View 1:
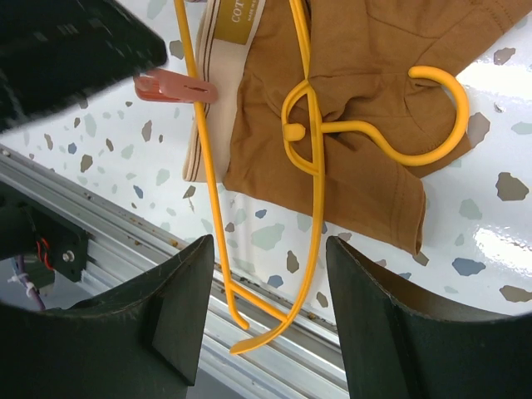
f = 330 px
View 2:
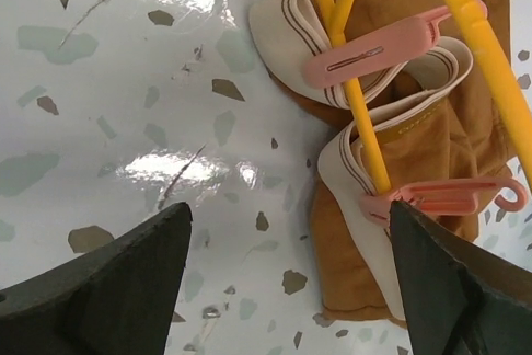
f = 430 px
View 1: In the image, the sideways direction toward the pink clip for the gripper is left.
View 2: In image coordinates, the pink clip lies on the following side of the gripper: right.
